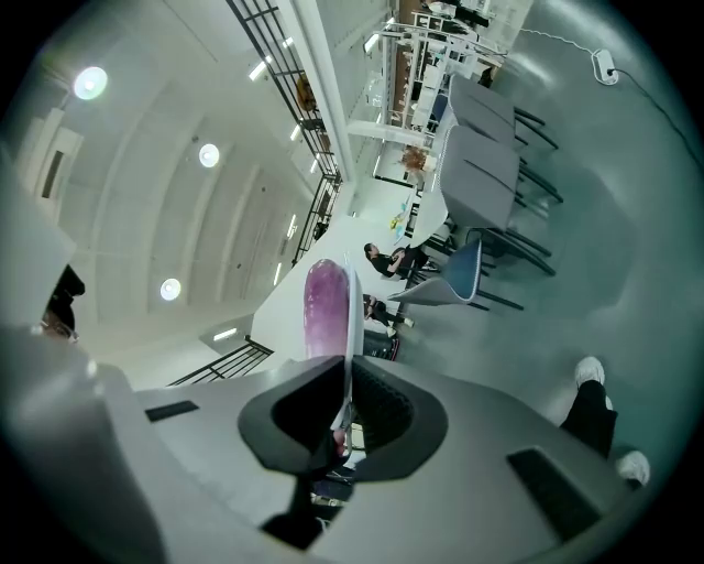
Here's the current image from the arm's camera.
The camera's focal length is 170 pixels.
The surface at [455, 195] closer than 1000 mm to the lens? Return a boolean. true
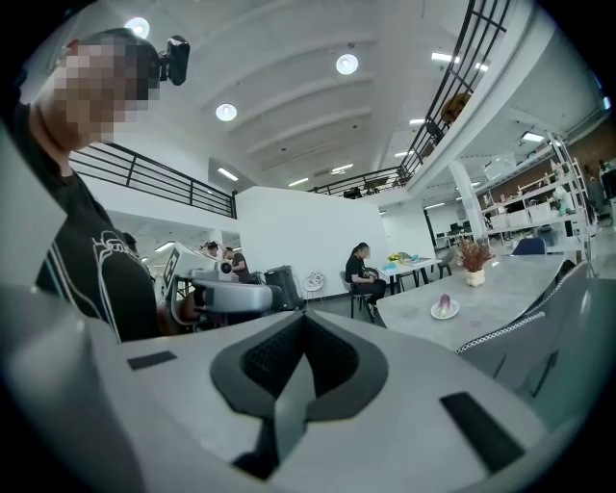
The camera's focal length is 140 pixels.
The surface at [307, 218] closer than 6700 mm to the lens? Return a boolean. true
